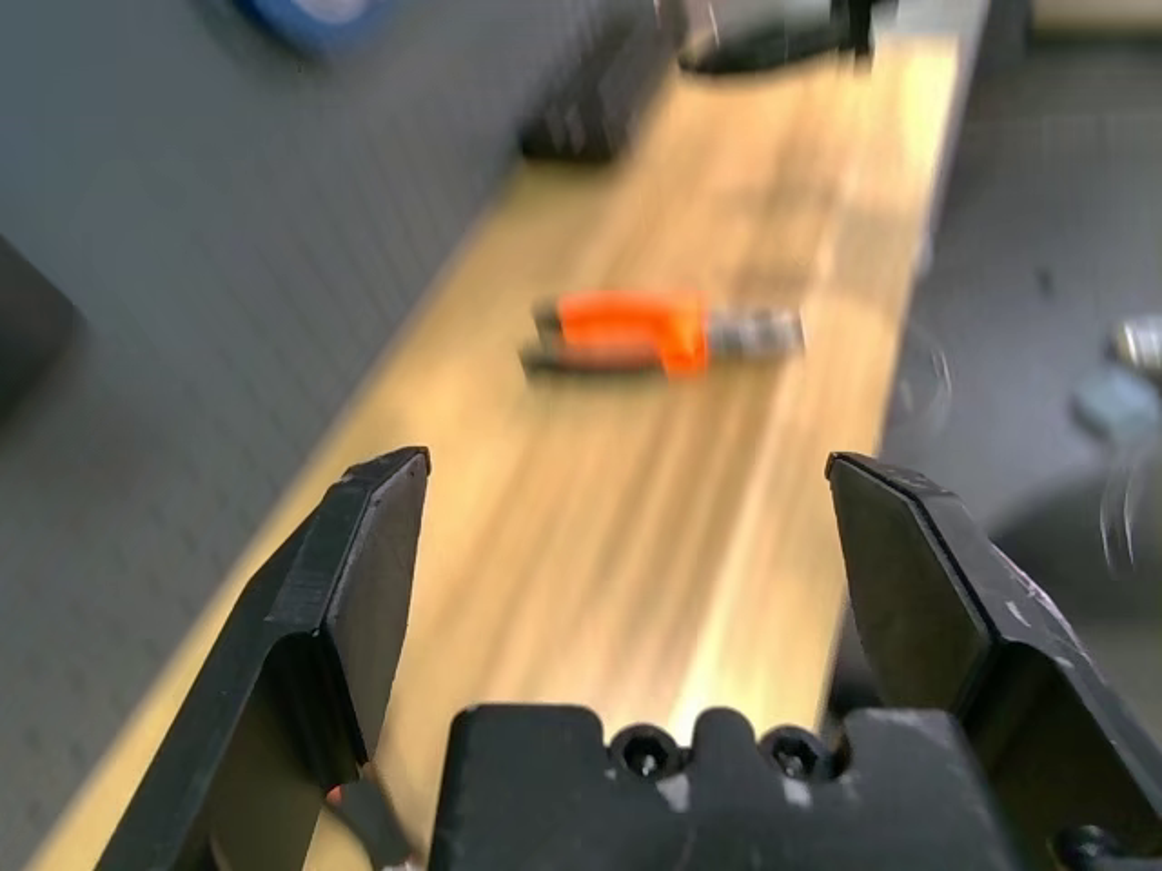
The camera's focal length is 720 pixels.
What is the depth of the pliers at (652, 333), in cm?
41.1
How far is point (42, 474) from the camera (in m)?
0.270
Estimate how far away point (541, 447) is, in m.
0.382
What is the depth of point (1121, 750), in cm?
6.4
